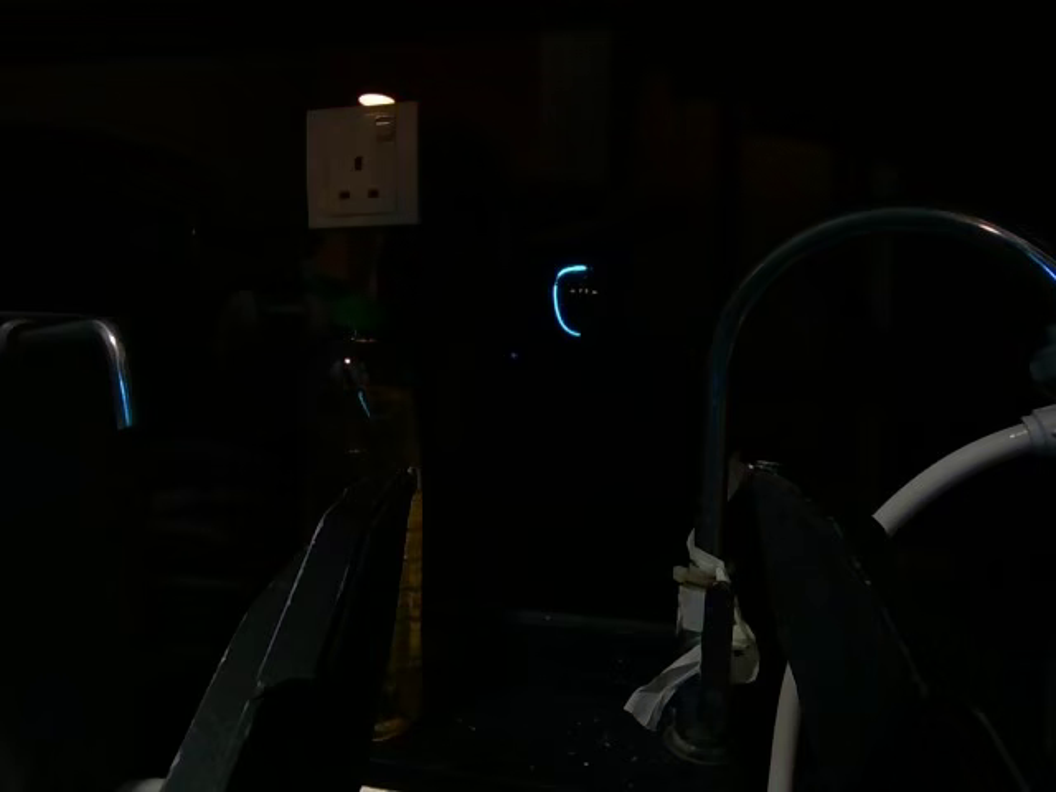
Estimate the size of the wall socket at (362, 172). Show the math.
True size ≈ 7.8 cm
Edges: (361, 108), (363, 225)
Size in pixels = √((363 - 361)² + (225 - 108)²) = 117 px
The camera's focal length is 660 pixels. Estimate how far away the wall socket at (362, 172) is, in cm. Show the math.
Distance = focal length × true size / size in pixels = 660 × 7.8 / 117 = 44.0 cm
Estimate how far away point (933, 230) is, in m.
0.294
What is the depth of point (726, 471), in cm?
36.7
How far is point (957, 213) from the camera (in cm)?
28.8
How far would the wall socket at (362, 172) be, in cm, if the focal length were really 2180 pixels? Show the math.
Distance = focal length × true size / size in pixels = 2180 × 7.8 / 117 = 145.3 cm
